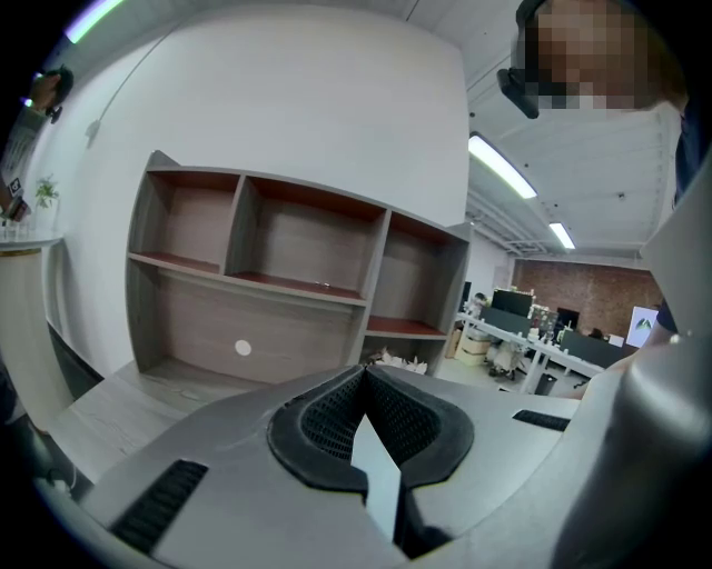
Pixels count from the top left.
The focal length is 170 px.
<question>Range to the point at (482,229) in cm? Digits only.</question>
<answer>330.8</answer>
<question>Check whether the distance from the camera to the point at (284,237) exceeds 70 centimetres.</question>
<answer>Nope</answer>
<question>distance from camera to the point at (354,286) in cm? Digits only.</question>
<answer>47.6</answer>
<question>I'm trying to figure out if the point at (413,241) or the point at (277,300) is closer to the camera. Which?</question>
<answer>point at (277,300)</answer>
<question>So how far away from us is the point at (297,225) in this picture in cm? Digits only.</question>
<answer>41.6</answer>
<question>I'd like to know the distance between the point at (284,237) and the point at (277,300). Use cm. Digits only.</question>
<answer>16.9</answer>
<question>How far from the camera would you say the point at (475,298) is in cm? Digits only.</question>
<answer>265.5</answer>
